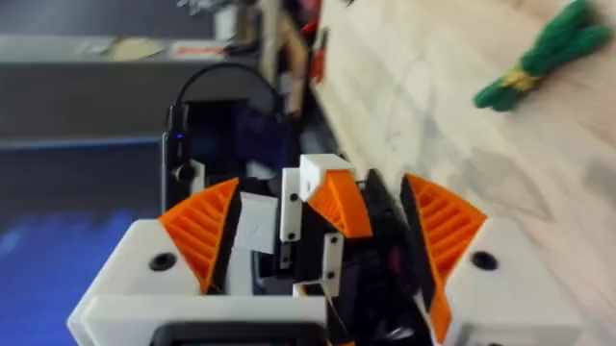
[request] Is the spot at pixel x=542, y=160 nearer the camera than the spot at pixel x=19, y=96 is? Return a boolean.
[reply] True
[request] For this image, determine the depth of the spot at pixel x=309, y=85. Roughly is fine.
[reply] 1.3 m
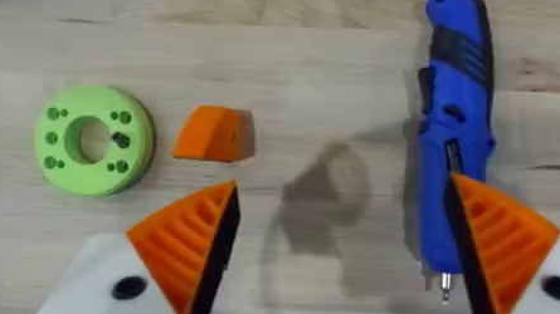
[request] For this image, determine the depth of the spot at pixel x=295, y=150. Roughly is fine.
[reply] 0.4 m
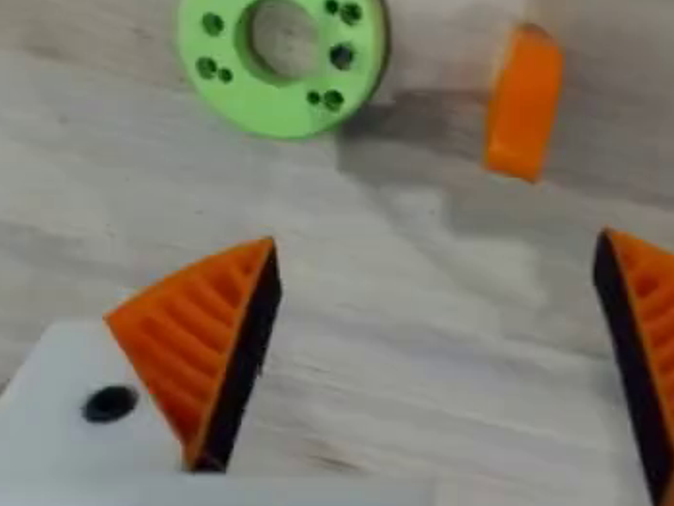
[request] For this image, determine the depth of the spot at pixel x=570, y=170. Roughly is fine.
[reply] 0.3 m
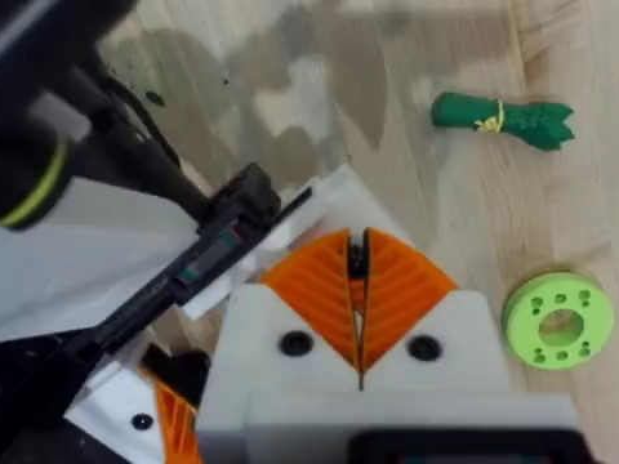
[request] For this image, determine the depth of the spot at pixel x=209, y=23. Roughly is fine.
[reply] 0.3 m
